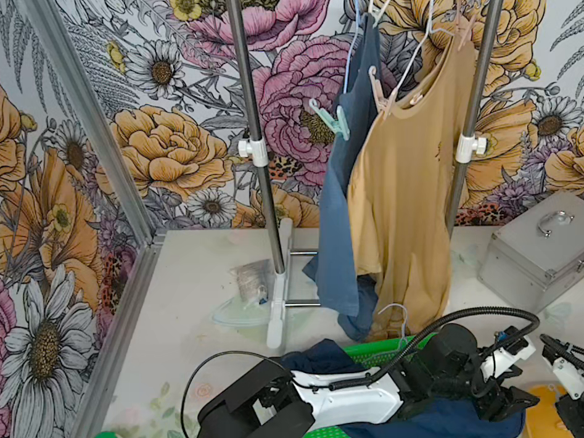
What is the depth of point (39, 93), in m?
0.85
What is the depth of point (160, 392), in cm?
94.9
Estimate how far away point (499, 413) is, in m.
0.73
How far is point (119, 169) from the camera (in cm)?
109.0
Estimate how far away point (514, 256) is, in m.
1.00
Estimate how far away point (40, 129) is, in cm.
85.6
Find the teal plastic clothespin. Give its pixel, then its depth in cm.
(338, 124), 63.2 cm
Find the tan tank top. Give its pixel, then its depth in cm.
(407, 152), 69.6 cm
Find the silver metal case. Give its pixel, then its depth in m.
(533, 261), 0.971 m
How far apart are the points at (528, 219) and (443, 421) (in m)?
0.50
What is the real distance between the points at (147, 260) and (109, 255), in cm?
11.9
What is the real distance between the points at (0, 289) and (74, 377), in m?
0.27
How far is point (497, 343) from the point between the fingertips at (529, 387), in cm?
15.0
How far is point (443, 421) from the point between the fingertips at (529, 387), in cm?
15.5
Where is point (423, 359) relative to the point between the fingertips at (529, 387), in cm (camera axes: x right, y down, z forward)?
-19.3, -6.4, -10.2
